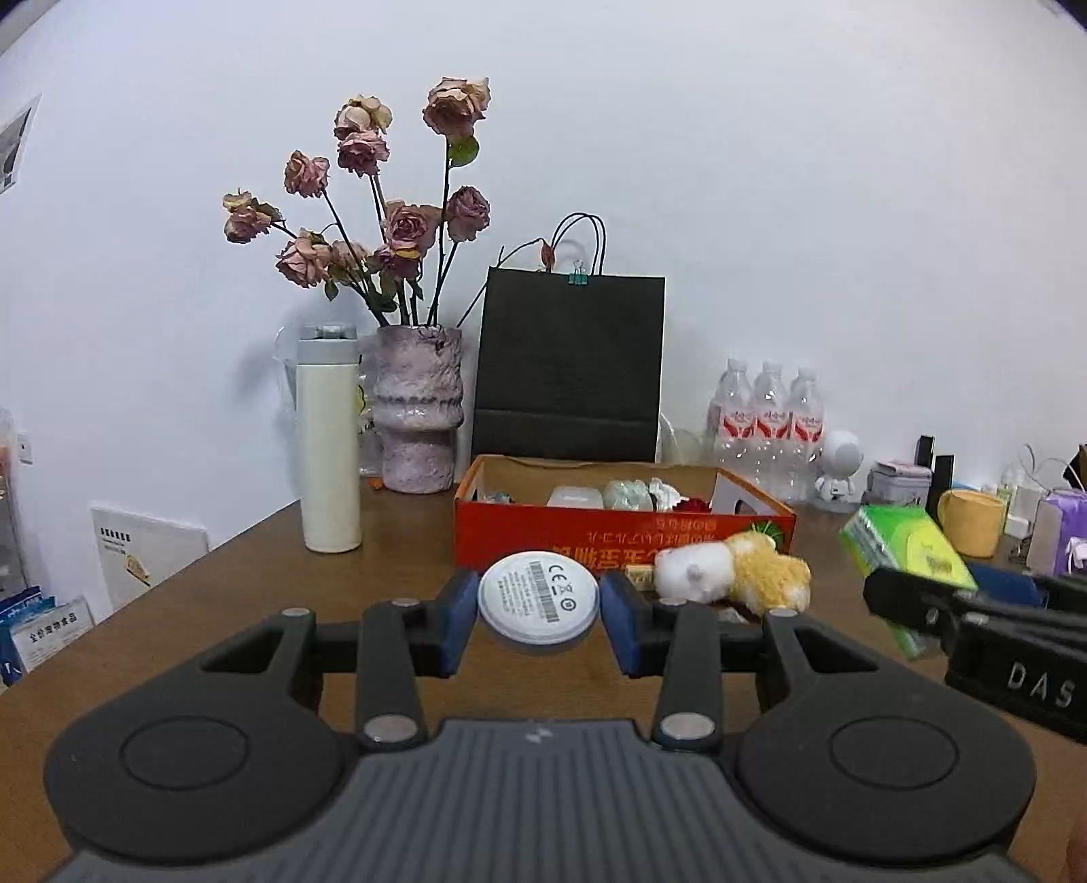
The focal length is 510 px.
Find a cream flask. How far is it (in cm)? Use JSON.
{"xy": [330, 442], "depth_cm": 45.9}
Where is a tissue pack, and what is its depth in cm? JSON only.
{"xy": [907, 554], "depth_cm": 14.8}
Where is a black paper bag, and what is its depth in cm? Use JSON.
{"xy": [569, 367], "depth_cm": 68.2}
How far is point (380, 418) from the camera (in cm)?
69.6
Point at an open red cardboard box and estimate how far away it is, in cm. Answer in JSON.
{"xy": [612, 537], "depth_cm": 44.6}
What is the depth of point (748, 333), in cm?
76.2
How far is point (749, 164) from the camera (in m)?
0.70
